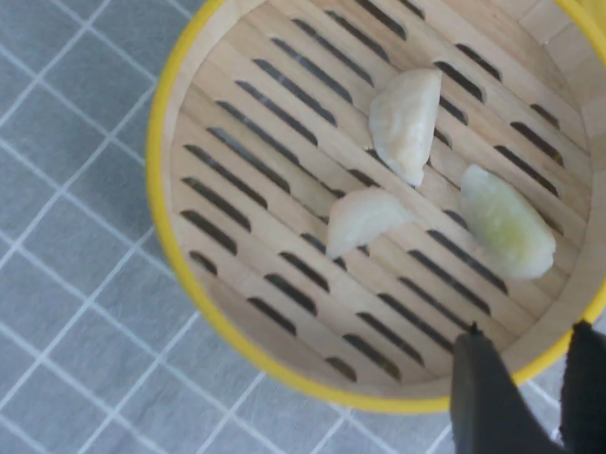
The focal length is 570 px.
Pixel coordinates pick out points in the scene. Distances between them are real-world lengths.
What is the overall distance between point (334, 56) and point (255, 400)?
0.593ft

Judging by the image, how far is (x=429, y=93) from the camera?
0.268m

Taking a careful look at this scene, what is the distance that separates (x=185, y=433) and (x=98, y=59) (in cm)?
19.8

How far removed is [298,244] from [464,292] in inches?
3.43

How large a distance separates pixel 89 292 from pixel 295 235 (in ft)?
0.367

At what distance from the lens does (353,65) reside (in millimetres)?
289

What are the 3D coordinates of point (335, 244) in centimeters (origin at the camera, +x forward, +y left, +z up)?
(27.5, -1.6, -0.9)

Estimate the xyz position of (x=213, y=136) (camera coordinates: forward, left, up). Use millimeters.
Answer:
(276, 43, 44)

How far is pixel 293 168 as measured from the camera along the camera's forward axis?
28.1 cm

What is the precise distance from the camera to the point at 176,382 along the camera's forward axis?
29.6cm

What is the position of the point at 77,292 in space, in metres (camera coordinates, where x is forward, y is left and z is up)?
(0.295, 0.116, -0.034)

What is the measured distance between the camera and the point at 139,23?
29.3cm

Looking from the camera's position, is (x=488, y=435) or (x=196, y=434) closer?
(x=488, y=435)

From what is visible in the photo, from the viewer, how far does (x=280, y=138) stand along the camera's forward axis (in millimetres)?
280

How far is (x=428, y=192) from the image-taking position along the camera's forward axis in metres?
0.287

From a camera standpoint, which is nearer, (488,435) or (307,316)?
(488,435)

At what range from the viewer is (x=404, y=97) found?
27.1 cm

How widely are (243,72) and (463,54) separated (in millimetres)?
113

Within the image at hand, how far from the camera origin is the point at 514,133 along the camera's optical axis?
0.294 m

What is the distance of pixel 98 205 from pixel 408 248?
0.522 feet

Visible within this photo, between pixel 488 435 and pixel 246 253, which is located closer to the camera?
pixel 488 435
